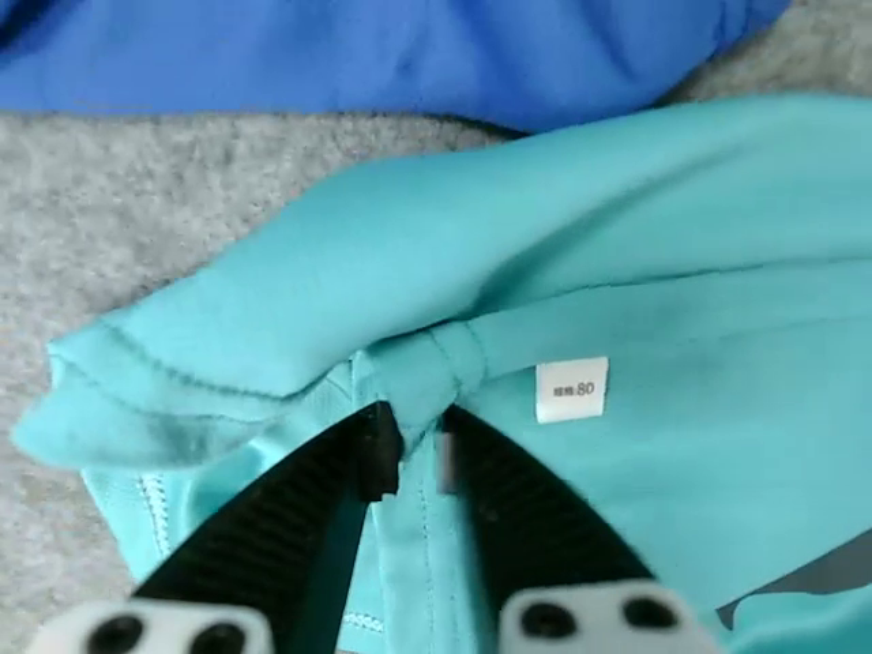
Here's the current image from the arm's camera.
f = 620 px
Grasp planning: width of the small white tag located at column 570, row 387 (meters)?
0.016 m.
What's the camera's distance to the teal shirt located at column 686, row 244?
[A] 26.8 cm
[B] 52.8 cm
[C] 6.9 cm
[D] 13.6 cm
[D] 13.6 cm
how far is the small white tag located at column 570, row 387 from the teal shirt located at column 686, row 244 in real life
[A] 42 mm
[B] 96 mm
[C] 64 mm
[A] 42 mm
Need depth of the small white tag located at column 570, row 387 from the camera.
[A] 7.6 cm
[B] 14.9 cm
[B] 14.9 cm
